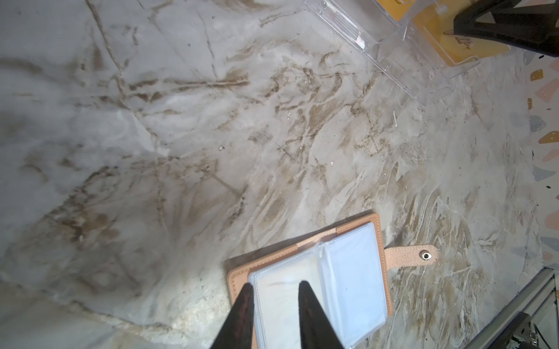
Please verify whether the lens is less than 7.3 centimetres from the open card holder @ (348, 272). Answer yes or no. no
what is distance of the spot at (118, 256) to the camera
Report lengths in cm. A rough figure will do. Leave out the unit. 11
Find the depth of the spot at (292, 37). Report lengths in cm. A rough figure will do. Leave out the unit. 17
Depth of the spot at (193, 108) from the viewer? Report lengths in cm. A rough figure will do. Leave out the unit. 13
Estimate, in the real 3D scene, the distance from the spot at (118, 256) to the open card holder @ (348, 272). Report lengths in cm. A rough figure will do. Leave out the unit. 17
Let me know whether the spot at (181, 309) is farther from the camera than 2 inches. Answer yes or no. yes
